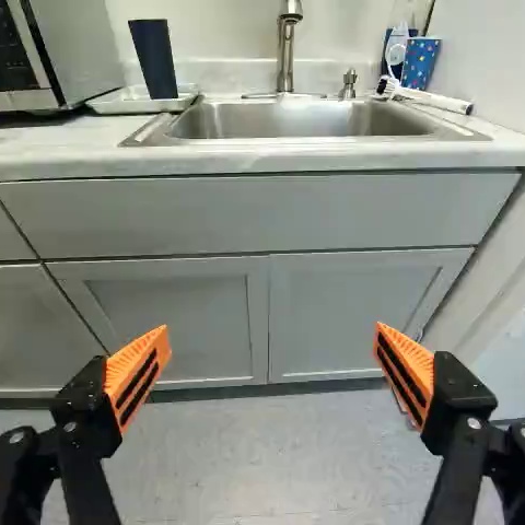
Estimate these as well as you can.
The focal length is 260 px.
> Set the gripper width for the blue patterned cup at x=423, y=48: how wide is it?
77 millimeters
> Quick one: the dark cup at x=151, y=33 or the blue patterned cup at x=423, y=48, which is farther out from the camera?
The blue patterned cup
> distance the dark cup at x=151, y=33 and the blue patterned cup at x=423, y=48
677 millimeters
